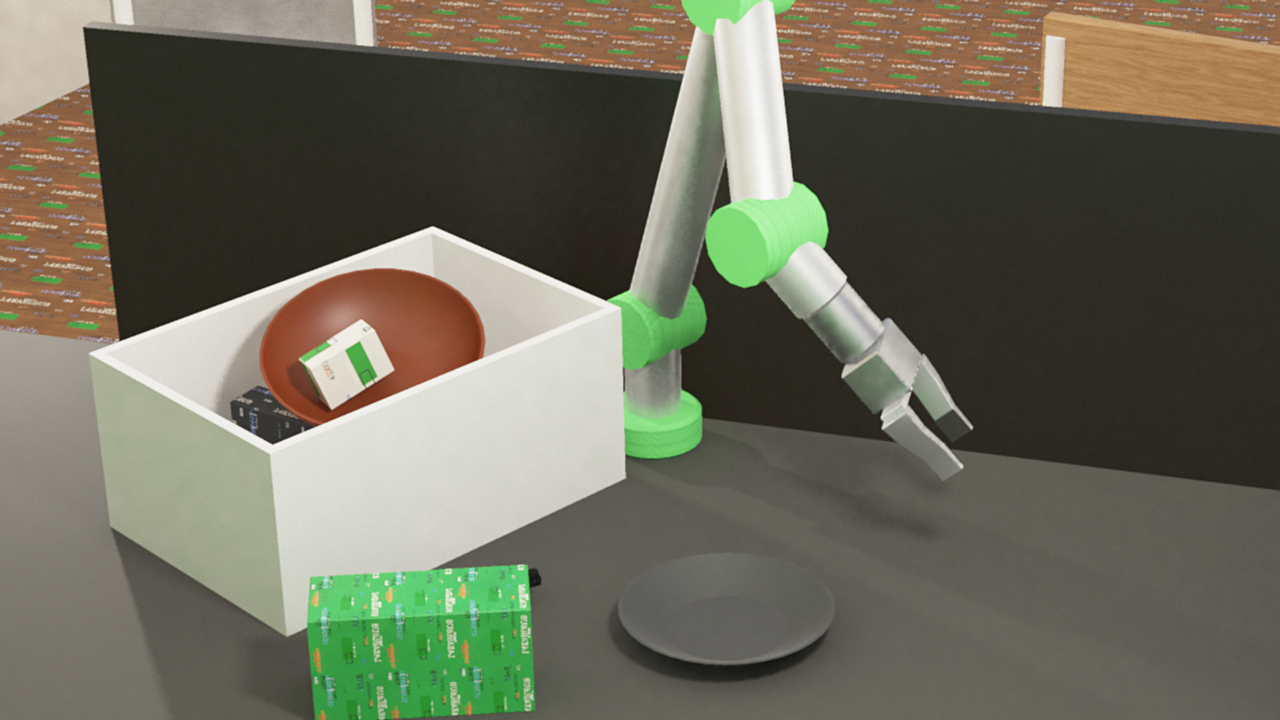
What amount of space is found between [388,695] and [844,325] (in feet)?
1.55

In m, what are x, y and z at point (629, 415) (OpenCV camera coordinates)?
(-0.010, 0.051, 2.462)

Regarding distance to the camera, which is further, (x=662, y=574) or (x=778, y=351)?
(x=778, y=351)

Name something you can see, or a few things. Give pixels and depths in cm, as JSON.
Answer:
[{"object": "bowl", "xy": [401, 320], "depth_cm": 239.1}]

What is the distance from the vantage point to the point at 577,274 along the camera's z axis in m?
2.83

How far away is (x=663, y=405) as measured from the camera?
2452 mm

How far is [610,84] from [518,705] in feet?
2.77

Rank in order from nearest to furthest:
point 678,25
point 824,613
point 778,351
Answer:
1. point 824,613
2. point 778,351
3. point 678,25

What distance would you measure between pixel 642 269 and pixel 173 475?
45.4 centimetres

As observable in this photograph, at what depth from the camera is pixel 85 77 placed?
19.934 feet

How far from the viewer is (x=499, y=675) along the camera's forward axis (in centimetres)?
207.3

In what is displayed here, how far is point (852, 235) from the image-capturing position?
271.4 cm

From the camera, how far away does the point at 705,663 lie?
210.0 cm

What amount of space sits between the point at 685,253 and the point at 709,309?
0.44 m

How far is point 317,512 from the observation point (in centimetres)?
217.6

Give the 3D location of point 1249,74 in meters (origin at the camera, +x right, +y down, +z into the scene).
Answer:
(0.834, -0.391, 3.665)

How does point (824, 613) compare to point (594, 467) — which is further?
point (594, 467)

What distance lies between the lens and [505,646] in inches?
81.16
